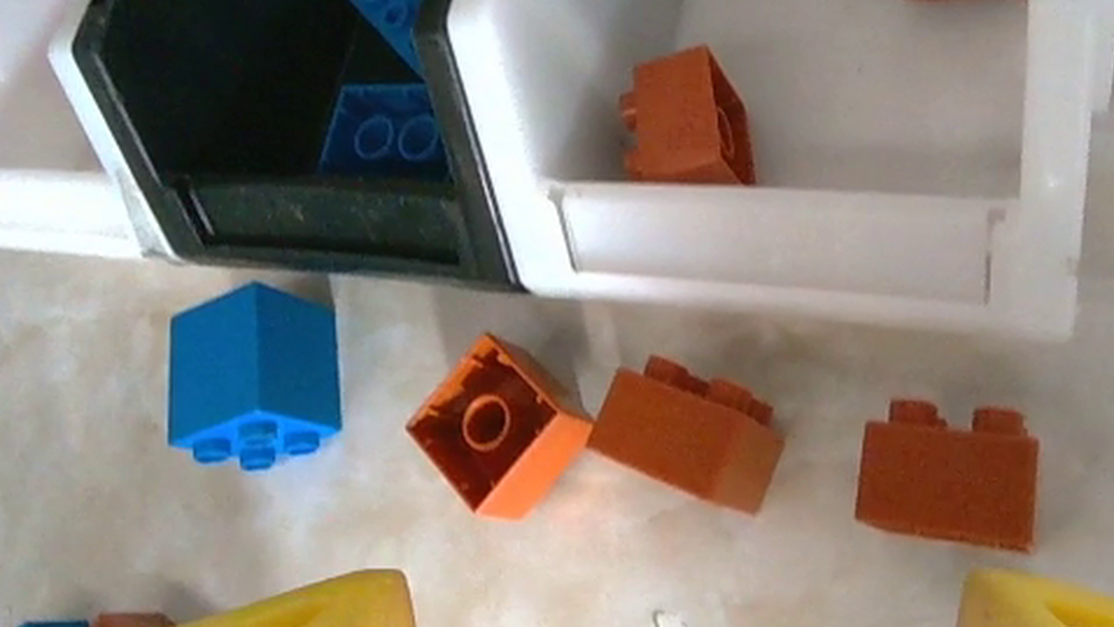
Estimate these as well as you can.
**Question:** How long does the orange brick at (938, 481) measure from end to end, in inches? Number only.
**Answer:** 1.2

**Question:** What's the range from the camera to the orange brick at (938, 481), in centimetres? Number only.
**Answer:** 16.7

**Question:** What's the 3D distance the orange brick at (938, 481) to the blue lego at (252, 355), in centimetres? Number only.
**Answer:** 17.7

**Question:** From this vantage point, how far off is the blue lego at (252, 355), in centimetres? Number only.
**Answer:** 24.1

